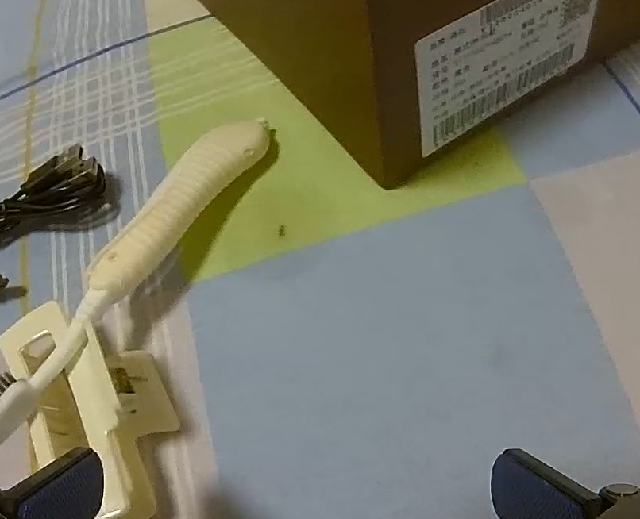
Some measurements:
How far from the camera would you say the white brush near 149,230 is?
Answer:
21.8cm
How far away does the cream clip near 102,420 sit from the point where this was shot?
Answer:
18.1cm
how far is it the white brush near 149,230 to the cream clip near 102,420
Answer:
7.4cm
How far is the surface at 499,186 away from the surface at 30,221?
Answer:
21.5cm
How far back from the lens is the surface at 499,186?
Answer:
24.0cm
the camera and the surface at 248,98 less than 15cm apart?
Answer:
nope
